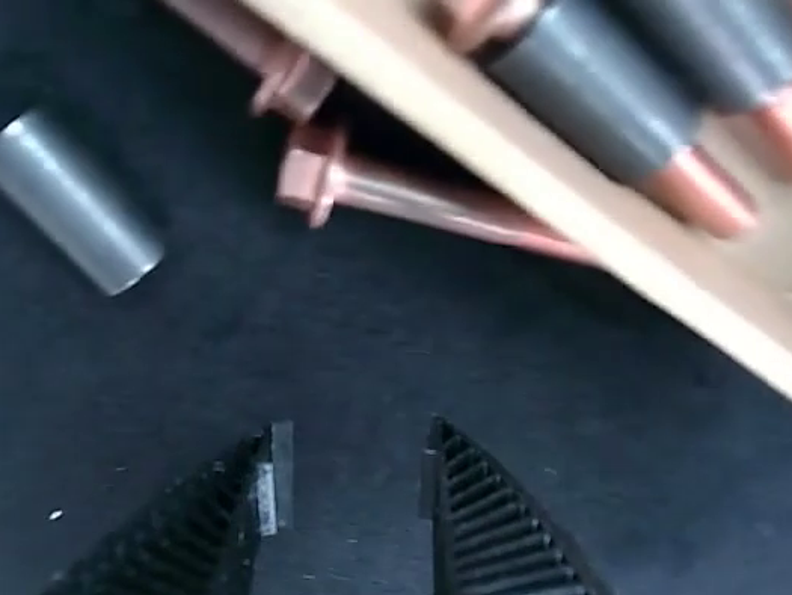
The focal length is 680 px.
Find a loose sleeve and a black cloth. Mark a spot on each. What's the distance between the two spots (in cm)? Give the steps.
Loose sleeve: pixel (68, 203), depth ~ 13.6 cm
Black cloth: pixel (374, 348), depth ~ 15.1 cm
Offset in the image plane ~ 6.7 cm
Depth offset = 15.1 - 13.6 = 1.5 cm
Straight-line distance = sqrt(offset in the image plane**2 + depth offset**2) = sqrt(6.7**2 + 1.5**2) = 6.9 cm
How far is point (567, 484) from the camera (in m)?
0.16
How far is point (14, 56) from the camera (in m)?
0.13
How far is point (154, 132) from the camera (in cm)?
13.6
